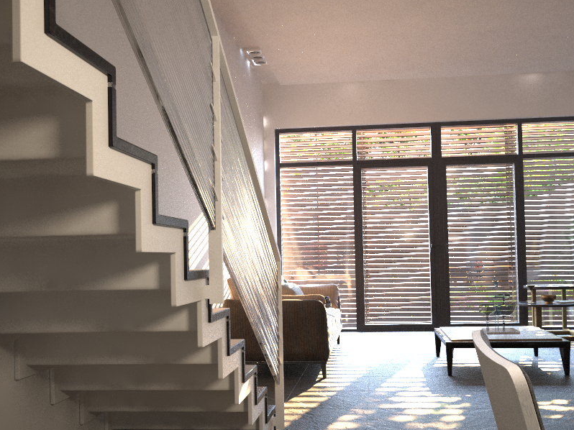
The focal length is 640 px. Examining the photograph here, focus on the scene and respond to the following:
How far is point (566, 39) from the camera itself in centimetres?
706

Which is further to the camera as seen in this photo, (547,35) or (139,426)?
(547,35)

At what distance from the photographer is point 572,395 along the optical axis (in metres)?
4.56

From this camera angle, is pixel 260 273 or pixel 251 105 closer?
pixel 260 273

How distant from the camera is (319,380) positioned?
5400 mm

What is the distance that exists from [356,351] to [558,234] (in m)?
3.63

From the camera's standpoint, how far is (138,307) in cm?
239

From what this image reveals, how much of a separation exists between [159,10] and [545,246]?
314 inches

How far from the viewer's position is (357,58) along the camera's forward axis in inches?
302

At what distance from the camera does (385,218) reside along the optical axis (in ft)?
29.5

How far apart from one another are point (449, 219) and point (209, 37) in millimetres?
7047

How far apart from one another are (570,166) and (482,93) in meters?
1.59

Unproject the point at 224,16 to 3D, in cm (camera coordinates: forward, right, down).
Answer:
(665, -64, -203)

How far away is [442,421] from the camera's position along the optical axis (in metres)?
3.95

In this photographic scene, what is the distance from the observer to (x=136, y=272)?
209 cm

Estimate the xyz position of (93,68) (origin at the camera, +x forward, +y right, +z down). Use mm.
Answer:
(1477, -439, -332)

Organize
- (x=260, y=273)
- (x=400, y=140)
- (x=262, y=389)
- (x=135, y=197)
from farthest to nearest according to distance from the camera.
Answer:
1. (x=400, y=140)
2. (x=262, y=389)
3. (x=260, y=273)
4. (x=135, y=197)

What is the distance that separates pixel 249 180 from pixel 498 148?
6.66m

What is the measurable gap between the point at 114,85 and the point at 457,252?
25.7 ft

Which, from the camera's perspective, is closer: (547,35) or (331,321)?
(331,321)

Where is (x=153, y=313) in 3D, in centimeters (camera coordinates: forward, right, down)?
(238, -50, 37)

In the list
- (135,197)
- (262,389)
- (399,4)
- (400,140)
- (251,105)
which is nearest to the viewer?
(135,197)

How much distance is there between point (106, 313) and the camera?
7.88 feet
